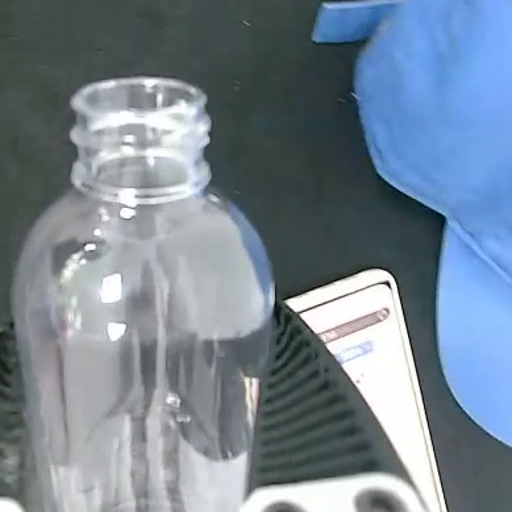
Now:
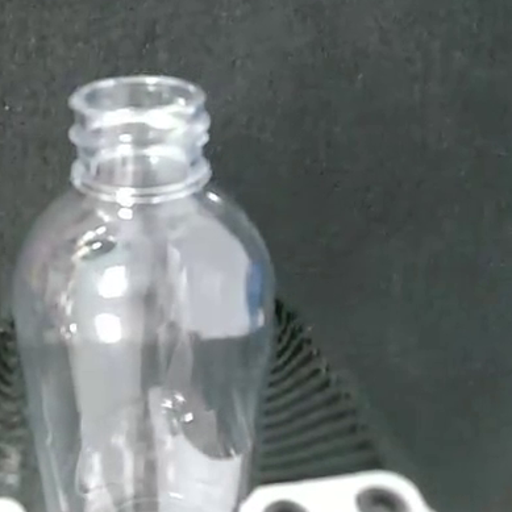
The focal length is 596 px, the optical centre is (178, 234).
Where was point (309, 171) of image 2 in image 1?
out of view
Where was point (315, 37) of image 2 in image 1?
out of view
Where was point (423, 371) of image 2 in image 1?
hidden
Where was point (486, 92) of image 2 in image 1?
[58, 87]
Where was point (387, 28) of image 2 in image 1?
out of view
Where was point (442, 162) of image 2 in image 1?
[36, 152]
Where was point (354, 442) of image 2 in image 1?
on the gripper
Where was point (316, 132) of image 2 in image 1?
out of view
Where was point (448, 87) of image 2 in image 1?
[22, 89]
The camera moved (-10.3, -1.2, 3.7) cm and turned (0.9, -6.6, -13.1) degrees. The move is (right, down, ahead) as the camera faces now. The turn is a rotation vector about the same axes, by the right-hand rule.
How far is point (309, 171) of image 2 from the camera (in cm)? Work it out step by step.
Match in image 1: out of view, so can't triangulate
Estimated depth ≈ 18.5 cm
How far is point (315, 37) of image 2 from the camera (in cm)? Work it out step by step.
Match in image 1: out of view, so can't triangulate
Estimated depth ≈ 18.1 cm
